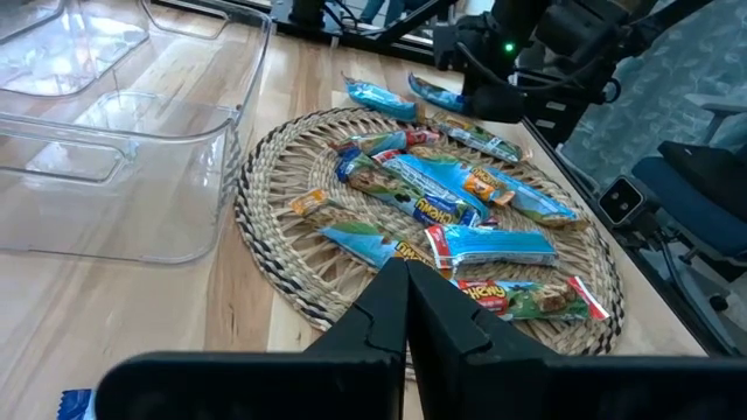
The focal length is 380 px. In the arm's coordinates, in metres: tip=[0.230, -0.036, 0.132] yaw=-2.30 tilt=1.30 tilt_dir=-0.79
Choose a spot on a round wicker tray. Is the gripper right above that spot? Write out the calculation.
Round wicker tray: at (318, 274)
Going straight down, the gripper lands: below the image
Gap right in the image ≈ -0.025 m
Gap up in the image ≈ 0.102 m
Image right, in the arm's axes = (cos(yaw), sin(yaw)) = (cos(-2.30), sin(-2.30)) = (-0.666, -0.746)
Image up, in the arm's axes = (-sin(yaw), cos(yaw)) = (0.746, -0.666)
Move = gap right * image right + gap up * image up = -0.025 * (-0.666, -0.746) + 0.102 * (0.746, -0.666) = (0.093, -0.049) m
New position = tip + move = (0.230, -0.036) + (0.093, -0.049) = (0.323, -0.085) m
Distance to move = sqrt(0.093^2 + (-0.049)^2) = 0.105 m
Lined up (within 0.02 m)? 0.105 >= 0.02, so no
